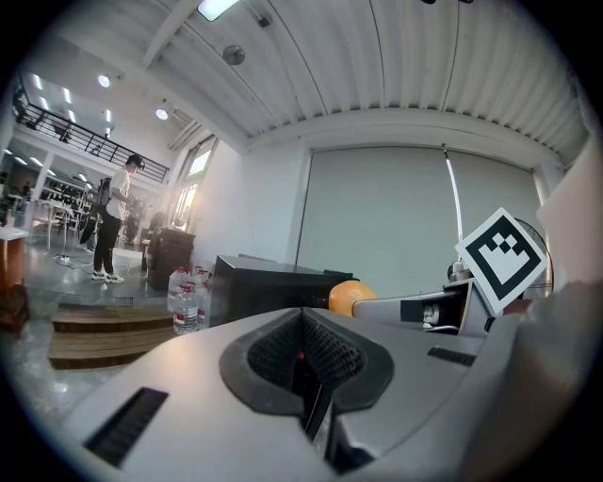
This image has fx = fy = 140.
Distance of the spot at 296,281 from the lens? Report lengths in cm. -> It's roughly 39 centimetres from the lens.
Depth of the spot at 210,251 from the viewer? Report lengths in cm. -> Its depth is about 224 centimetres.
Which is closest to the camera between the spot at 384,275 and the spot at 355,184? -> The spot at 384,275 is closest.
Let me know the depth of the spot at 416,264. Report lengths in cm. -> I'd estimate 122 centimetres.
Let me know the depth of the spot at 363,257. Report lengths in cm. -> Close to 147 centimetres.
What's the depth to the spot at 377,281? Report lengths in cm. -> Looks like 137 centimetres.
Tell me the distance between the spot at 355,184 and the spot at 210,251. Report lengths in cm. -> It comes to 250 centimetres.
